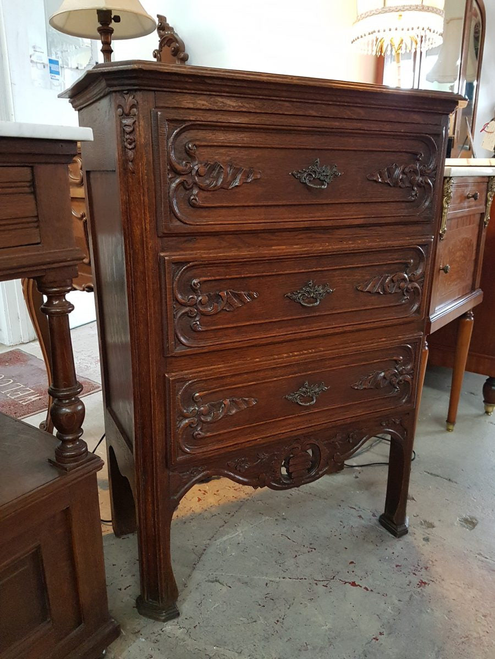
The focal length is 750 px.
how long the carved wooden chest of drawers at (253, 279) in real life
I'd guess 1.22 m.
